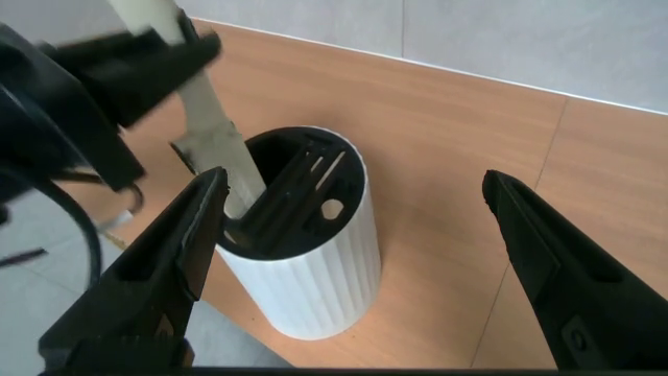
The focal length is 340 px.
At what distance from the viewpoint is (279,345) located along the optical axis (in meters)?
0.41

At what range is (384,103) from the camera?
693 millimetres

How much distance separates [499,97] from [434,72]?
0.14 meters

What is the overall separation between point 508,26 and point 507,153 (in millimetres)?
223

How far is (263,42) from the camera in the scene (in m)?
0.90

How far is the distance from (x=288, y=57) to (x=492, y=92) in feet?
1.59

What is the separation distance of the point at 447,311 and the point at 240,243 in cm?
28.1

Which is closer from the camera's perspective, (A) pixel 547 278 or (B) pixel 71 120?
(A) pixel 547 278

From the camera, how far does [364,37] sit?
0.75m

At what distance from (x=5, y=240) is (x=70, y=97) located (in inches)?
43.82

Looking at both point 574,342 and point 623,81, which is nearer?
point 574,342

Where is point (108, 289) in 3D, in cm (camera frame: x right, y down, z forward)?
(-4.9, 2.3, 7.2)

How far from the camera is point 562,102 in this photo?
0.60m

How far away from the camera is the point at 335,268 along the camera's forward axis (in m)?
0.30

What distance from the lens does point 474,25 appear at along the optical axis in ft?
2.00

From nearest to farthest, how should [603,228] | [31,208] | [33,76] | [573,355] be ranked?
[573,355], [33,76], [603,228], [31,208]

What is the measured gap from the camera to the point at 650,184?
504mm

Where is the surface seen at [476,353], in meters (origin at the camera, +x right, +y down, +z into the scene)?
(0.164, 0.192, 0.383)

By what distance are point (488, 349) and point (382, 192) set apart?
25.9 cm

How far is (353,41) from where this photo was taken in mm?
777

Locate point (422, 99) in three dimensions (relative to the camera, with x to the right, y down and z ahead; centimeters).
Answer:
(17.7, -17.3, 67.3)

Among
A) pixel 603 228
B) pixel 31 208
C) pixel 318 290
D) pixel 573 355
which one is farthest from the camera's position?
pixel 31 208

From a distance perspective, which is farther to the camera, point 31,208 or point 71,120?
point 31,208
